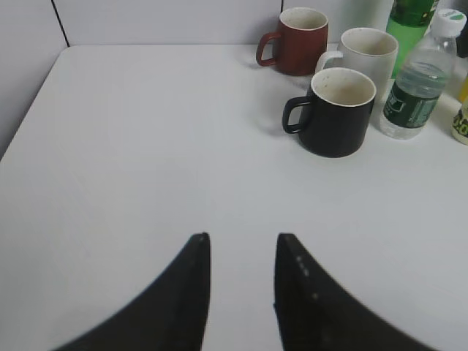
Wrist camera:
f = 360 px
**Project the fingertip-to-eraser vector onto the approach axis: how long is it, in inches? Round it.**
I don't see an eraser.

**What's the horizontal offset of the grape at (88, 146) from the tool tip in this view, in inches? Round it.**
I don't see any grape in this image.

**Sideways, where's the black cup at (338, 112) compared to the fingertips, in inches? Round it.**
Right: 5 inches

